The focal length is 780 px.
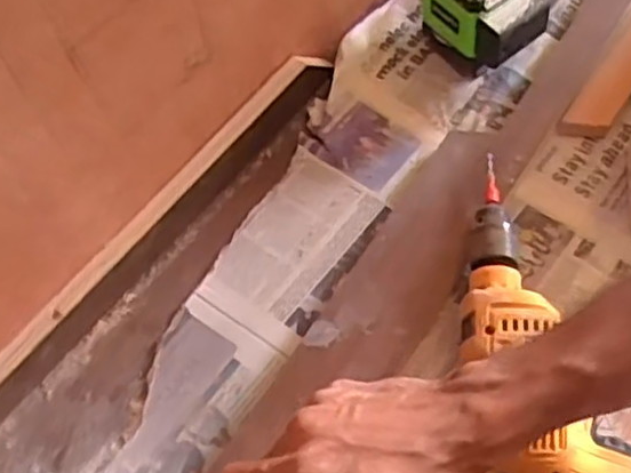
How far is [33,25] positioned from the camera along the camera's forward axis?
53.7 centimetres

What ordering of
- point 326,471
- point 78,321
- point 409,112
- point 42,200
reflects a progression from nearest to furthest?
point 326,471
point 42,200
point 78,321
point 409,112

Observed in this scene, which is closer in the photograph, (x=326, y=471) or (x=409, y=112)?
(x=326, y=471)

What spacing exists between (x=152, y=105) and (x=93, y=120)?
5.8 centimetres

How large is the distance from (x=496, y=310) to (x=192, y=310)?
267 mm

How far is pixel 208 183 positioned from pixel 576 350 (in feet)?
1.45

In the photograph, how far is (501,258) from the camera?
24.67 inches

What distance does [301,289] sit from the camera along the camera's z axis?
69.8cm

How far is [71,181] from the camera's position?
0.63 meters

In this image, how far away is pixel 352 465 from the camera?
0.37 meters

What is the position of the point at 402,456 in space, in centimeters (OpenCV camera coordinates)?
(4.2, 10.8, 37.2)

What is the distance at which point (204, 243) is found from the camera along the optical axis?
758 mm

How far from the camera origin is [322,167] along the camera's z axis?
2.472 ft

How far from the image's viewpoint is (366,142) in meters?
0.77

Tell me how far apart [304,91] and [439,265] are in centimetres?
23.4

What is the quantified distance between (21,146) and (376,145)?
1.040 feet

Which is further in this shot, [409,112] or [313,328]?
[409,112]

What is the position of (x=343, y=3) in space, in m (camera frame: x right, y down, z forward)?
(0.031, -0.226, 0.798)

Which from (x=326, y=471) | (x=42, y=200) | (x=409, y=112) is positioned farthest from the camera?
(x=409, y=112)

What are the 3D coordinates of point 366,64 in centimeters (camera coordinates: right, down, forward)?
(5.4, -16.9, 79.7)

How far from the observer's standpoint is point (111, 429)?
0.66 metres

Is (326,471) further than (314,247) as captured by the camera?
No

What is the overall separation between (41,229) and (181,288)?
146mm
